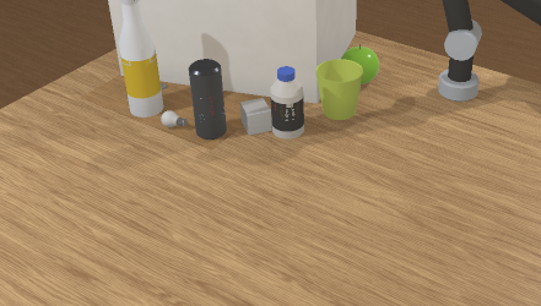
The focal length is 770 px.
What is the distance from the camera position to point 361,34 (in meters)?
1.647

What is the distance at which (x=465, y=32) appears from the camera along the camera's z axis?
1334 mm

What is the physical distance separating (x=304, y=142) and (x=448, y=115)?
0.889 feet

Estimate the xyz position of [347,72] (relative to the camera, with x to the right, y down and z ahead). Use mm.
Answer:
(140, -146, 1390)

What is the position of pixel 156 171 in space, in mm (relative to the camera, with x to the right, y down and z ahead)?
(-184, 30, 1278)

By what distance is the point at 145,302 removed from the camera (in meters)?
1.044

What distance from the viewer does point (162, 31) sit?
144.8 cm

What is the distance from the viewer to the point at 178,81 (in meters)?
1.503

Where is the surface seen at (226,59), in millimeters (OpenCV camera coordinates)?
(-81, -174, 1436)

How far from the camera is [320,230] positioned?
3.741 feet

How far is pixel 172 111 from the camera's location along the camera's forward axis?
4.500 ft

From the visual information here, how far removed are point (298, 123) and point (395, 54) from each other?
1.163 feet

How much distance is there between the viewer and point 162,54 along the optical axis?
1.479 m

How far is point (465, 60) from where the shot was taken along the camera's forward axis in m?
1.374
